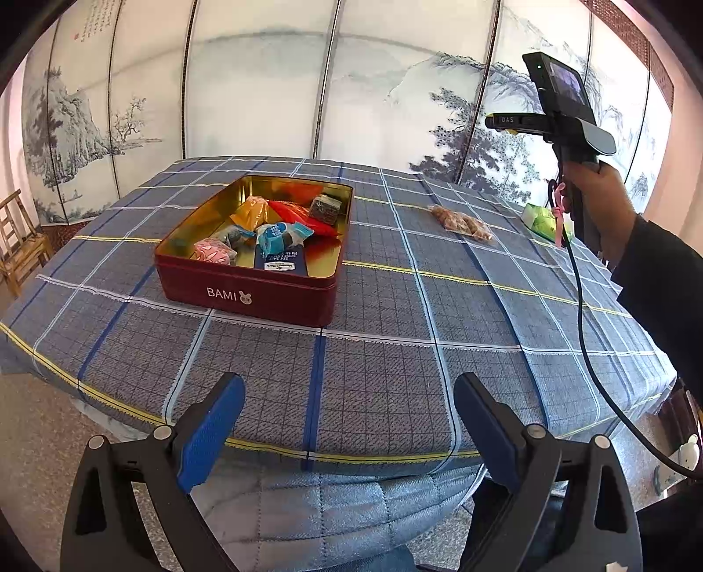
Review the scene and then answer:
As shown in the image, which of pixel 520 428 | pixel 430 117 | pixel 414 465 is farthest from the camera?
pixel 430 117

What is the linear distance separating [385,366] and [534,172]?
1.09 metres

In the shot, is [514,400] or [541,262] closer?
[514,400]

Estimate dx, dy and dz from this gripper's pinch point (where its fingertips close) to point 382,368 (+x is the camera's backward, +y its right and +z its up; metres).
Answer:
(-0.080, 0.026, -0.020)

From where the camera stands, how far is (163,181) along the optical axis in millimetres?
476

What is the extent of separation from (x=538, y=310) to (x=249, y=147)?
925 millimetres

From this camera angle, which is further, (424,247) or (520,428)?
(424,247)

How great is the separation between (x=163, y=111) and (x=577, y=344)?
1304 mm

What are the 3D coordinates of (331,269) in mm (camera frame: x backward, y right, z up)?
(-296, -21, 33)

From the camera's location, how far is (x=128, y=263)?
253 millimetres

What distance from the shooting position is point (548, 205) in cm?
91.5

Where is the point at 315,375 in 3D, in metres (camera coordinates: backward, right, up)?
(-0.196, -0.026, -0.057)

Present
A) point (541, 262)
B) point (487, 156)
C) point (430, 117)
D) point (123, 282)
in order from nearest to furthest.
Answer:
point (123, 282)
point (541, 262)
point (430, 117)
point (487, 156)

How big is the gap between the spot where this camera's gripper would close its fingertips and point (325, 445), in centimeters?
6.9

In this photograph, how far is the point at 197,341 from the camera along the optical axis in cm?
19.9

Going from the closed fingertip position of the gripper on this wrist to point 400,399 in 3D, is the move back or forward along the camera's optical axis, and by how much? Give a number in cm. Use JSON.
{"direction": "forward", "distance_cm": 6.1}

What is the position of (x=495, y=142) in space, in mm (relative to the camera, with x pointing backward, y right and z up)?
(-736, 515, 553)

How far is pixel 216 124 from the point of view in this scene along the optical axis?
2.296ft

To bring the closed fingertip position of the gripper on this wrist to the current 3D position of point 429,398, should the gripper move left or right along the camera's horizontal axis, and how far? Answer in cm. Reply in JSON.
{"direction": "right", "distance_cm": 6.2}

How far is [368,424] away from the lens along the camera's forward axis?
6.82 inches

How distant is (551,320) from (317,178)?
0.51 m

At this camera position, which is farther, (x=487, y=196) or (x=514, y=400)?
(x=487, y=196)

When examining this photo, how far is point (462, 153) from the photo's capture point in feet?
2.54

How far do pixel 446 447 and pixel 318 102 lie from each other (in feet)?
2.97

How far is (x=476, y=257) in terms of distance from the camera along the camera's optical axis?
0.38 m

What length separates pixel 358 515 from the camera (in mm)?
156

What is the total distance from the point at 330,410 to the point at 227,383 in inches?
4.02
